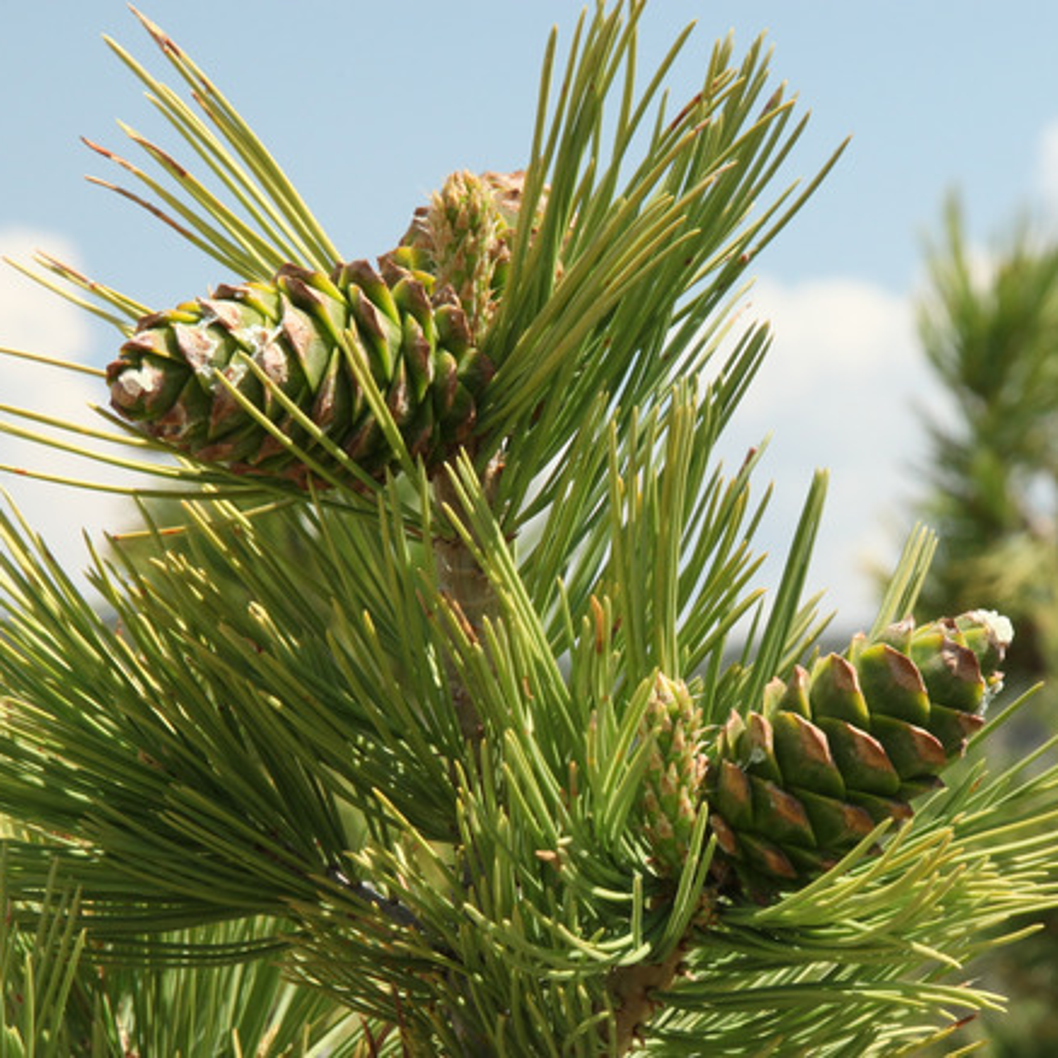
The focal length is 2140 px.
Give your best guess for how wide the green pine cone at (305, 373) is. 0.050m
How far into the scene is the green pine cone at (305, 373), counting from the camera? 0.513m
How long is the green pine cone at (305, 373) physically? 0.090m
